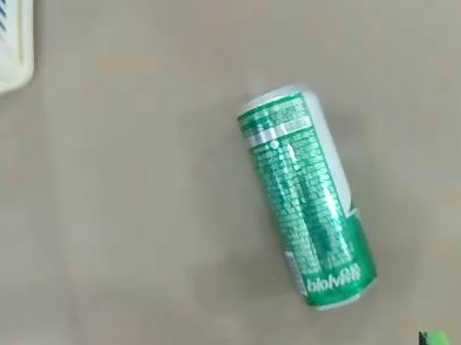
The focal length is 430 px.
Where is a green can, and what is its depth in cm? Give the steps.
Location: (305, 212)
Endpoints: (270, 211), (347, 183)
Apparent size = √((347 − 270)² + (211 − 183)²) = 82 px
Actual size ≈ 5.1 cm
Depth = focal length × actual size / apparent size = 430 × 5.1 / 82 = 26.7 cm
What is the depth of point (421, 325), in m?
0.32
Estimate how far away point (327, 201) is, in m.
0.25
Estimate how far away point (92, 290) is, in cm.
28.4
